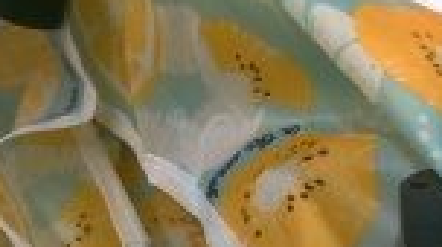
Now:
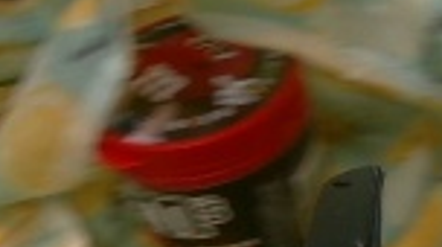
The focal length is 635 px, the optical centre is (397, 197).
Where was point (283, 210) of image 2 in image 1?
out of view
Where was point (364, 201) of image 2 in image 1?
on the gripper
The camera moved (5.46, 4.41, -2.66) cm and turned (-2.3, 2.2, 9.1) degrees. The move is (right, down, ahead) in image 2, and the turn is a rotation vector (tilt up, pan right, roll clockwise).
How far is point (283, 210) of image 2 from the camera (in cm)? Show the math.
Match in image 1: out of view, so can't triangulate
Depth by eye ≈ 19.8 cm
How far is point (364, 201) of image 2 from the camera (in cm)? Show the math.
Match in image 1: it moves with the camera, so can't triangulate
Depth by eye ≈ 9.4 cm
